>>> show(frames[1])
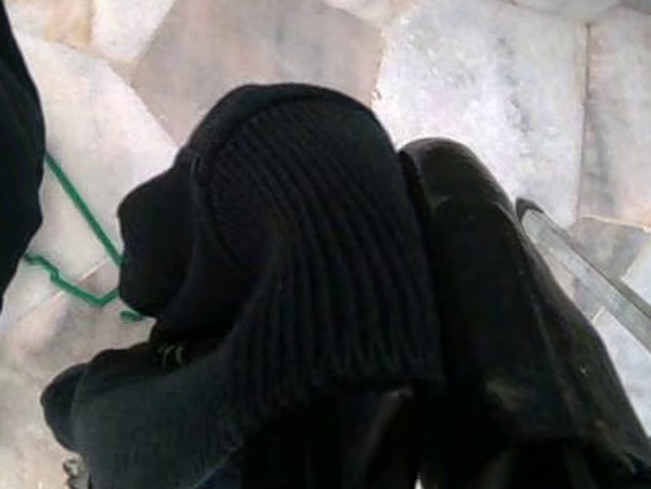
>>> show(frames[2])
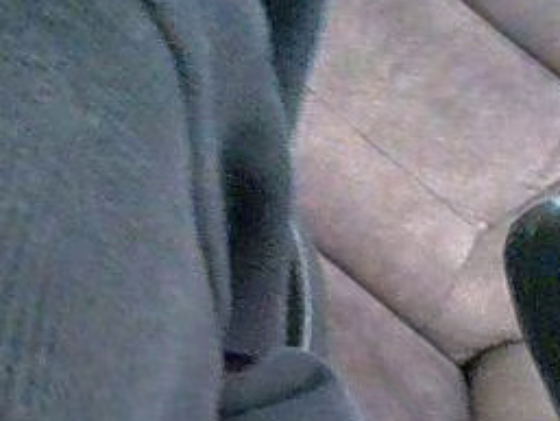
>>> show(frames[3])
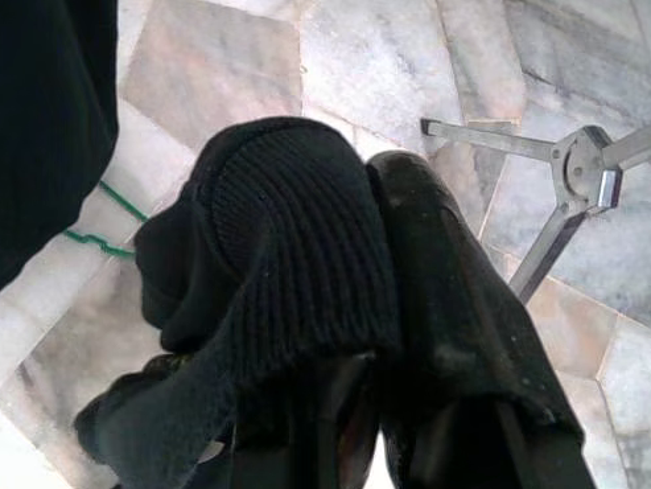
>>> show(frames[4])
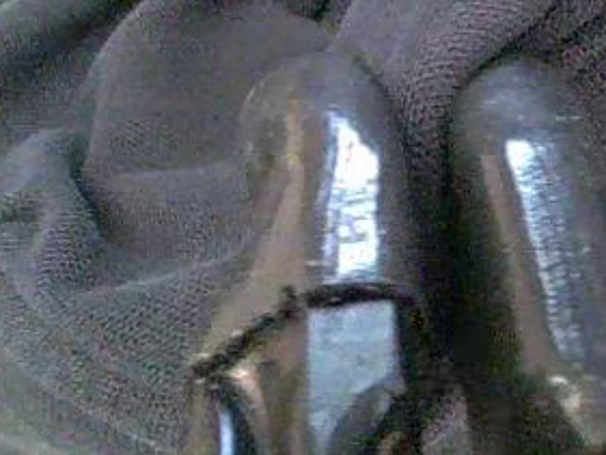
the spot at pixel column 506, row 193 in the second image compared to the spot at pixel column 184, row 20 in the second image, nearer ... The spot at pixel column 184, row 20 in the second image.
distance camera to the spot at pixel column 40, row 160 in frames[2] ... 6.5 cm.
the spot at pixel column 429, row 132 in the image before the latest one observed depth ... 85.4 cm.
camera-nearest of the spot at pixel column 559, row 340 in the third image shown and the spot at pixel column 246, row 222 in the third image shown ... The spot at pixel column 246, row 222 in the third image shown.
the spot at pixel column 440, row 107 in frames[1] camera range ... 78.4 cm.
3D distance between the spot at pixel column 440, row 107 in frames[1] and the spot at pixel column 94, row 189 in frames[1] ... 40.8 cm.
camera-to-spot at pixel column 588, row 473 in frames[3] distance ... 7.7 cm.
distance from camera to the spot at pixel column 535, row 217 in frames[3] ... 89.3 cm.
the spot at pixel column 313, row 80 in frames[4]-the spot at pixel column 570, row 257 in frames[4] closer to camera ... The spot at pixel column 570, row 257 in frames[4].
